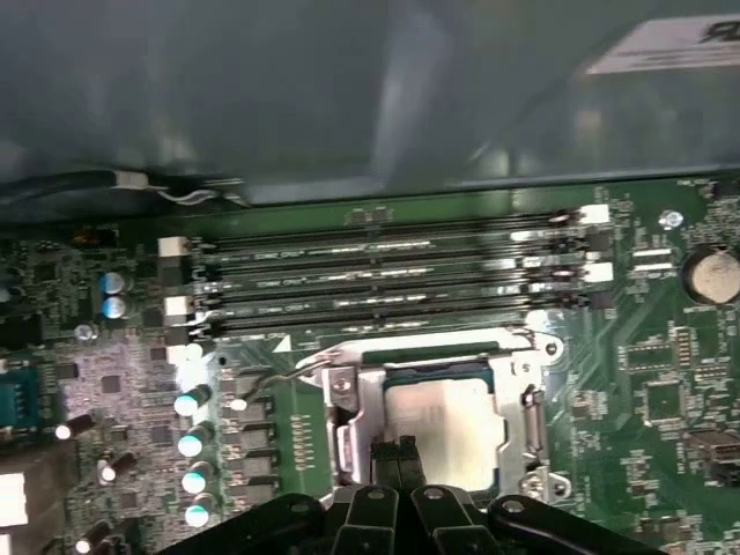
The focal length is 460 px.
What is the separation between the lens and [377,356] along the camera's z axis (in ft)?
0.571

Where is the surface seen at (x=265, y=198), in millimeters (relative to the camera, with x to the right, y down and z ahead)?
(-38, -31, 171)

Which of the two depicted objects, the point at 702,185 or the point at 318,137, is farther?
the point at 702,185

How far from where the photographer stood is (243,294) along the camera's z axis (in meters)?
0.171

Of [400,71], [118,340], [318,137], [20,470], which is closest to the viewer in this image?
[400,71]

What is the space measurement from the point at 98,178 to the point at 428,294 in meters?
0.113

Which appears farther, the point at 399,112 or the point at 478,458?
the point at 478,458

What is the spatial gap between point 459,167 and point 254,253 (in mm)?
80

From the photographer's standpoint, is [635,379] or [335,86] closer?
[335,86]

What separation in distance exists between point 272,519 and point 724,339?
18.6 centimetres

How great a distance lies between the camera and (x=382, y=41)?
0.064 metres

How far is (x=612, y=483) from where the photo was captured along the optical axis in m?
0.182

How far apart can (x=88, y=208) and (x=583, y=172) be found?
0.173m

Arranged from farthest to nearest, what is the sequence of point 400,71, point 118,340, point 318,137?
point 118,340, point 318,137, point 400,71

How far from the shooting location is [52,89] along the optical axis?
0.244 ft

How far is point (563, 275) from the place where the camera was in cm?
17.2

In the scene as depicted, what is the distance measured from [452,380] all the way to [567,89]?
113 mm

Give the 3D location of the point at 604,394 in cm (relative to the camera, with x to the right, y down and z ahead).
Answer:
(9.4, 4.5, 18.0)

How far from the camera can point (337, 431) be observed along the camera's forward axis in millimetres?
171

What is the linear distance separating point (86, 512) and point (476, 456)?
150 mm

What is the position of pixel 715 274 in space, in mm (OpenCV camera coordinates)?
(134, -3, 175)

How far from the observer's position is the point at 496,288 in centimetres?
17.5

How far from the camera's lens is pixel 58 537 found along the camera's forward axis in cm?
16.8
